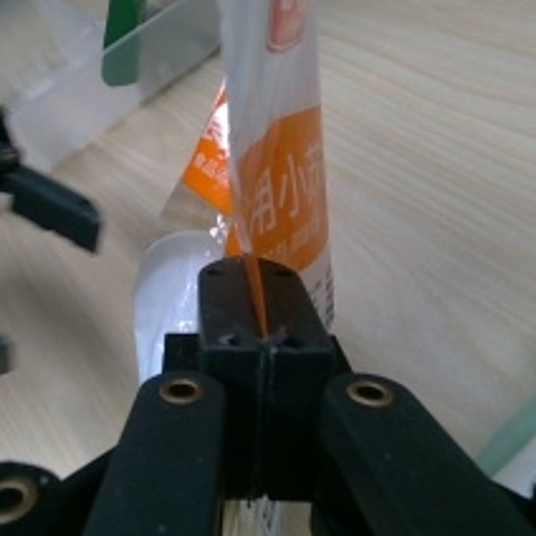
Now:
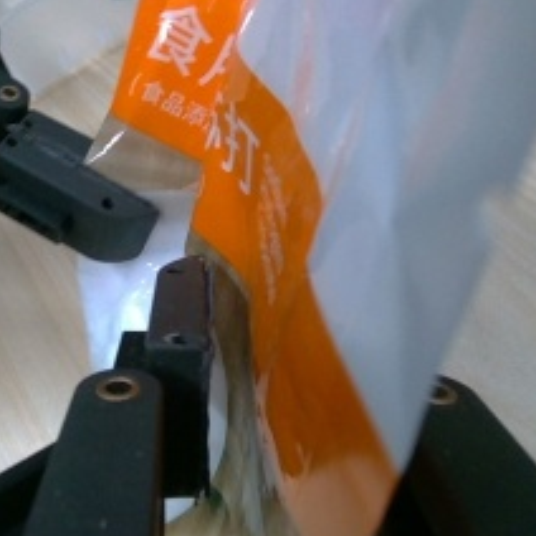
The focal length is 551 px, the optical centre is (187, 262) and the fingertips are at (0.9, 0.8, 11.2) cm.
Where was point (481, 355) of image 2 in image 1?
[406, 348]
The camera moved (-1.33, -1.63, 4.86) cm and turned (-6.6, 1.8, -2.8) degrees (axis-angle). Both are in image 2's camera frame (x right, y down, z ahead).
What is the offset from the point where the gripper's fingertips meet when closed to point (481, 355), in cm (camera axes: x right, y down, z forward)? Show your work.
Match in image 1: (406, 348)
Lens distortion: small
With the camera's turn undone = (406, 348) rotated by (6.6, -1.8, 2.8) degrees = (381, 293)
Shift in x = 381 - 481 = -100 px
Pixels from centre = 381 - 187 = 194 px
Depth = (focal length · move right - pixels from centre · move ahead) / shift = (551 · (-1.33) - 194 · 4.86) / (-100) = (-732.83 - 942.84) / (-100) = -1675.67 / (-100) = 16.8 cm
Right of the camera = (x - centre x) · depth / focal length = (481 - 187) · 16.8 / 551 = 9.0 cm
Down from the camera = (y - centre y) · depth / focal length = (355 - 262) · 16.8 / 551 = 2.8 cm
From the fingertips = (right, down, depth) - fingertips = (9.0, 2.8, 16.8) - (0.9, 0.8, 11.2) = (8.1, 2.0, 5.6) cm
Between the fingers? no
